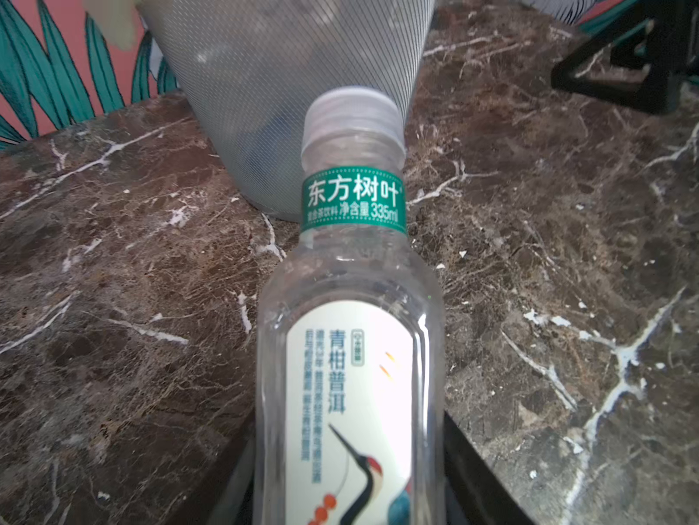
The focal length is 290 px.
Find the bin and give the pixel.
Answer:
(280, 90)

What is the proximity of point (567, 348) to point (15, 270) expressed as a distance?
543 mm

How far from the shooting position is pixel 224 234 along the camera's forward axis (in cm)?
32.1

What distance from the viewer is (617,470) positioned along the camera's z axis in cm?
21.8

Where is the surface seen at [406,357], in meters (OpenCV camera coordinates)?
(0.014, 0.022, 0.075)

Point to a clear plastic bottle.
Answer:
[351,291]

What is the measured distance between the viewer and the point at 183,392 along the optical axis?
0.247 metres

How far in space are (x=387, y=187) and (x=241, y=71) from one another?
0.157 metres

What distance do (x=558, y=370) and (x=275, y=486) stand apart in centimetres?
26.5

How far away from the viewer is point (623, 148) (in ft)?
1.210

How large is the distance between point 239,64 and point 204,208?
191 mm

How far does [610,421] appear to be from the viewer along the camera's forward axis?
0.233 m

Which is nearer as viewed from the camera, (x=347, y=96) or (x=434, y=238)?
(x=347, y=96)

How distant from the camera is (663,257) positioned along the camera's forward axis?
0.297 m

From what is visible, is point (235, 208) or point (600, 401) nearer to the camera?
point (600, 401)

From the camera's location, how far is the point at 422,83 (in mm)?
442

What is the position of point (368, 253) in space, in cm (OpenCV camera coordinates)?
(0.6, -0.3, 8.6)

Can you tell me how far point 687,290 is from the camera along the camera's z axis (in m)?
0.280

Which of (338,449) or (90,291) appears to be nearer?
(338,449)
